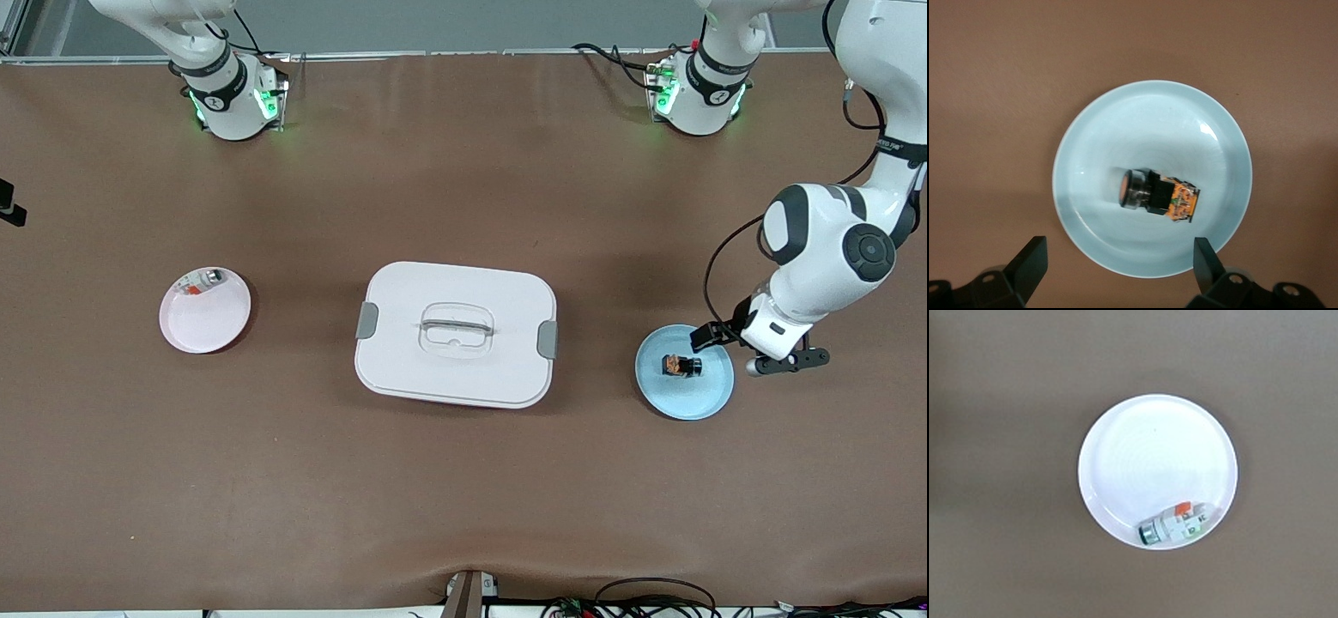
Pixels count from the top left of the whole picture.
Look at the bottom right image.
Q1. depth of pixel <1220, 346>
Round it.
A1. Maybe 60 centimeters.

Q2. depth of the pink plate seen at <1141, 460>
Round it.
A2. Maybe 64 centimeters.

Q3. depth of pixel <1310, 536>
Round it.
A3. Maybe 64 centimeters.

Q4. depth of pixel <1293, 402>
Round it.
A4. Maybe 61 centimeters.

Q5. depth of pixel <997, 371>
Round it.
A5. Maybe 64 centimeters.

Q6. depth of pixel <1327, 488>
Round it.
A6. Maybe 62 centimeters.

